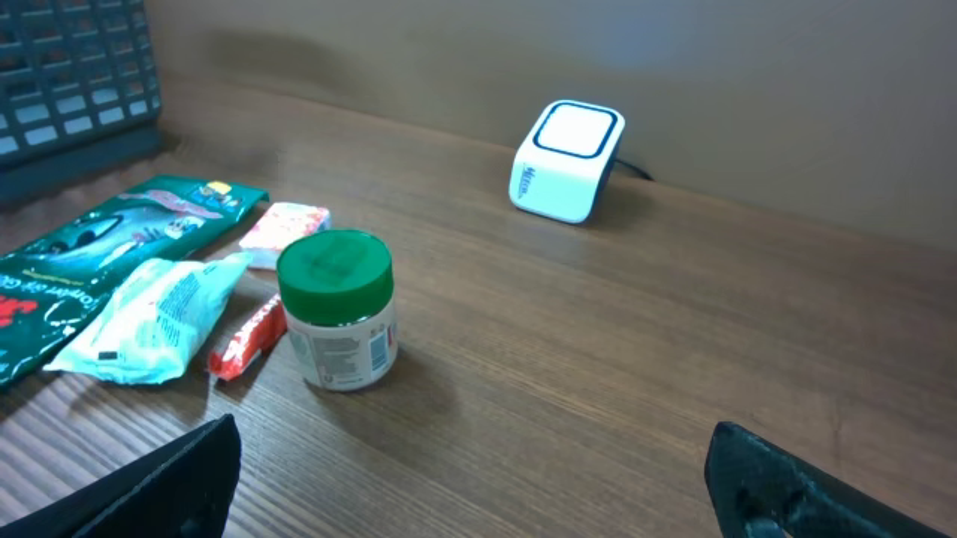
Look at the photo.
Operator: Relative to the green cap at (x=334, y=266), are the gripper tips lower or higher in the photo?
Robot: In the photo, the gripper tips appear lower than the green cap at (x=334, y=266).
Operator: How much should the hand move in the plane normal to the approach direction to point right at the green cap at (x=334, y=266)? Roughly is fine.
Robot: To line the gripper up with the green cap at (x=334, y=266) in its own frame, it should move 80 millimetres to the left and 42 millimetres down.
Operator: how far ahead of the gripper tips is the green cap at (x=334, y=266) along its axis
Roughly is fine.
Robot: Depth-wise, along the approach, the green cap at (x=334, y=266) lies in front of the fingers by 177 millimetres.
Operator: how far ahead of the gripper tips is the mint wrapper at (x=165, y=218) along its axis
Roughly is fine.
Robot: Depth-wise, along the approach, the mint wrapper at (x=165, y=218) lies in front of the fingers by 332 millimetres.
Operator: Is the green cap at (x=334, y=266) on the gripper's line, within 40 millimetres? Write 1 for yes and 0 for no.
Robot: 0
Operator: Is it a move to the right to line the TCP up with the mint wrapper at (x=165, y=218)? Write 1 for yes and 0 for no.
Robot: 0
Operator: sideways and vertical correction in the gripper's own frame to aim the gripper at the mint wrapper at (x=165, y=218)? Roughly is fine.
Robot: To line the gripper up with the mint wrapper at (x=165, y=218) in its own frame, it should move 276 millimetres to the left and 67 millimetres down.
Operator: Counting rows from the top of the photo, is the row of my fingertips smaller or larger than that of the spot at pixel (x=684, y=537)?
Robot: The row number is smaller for the fingertips.
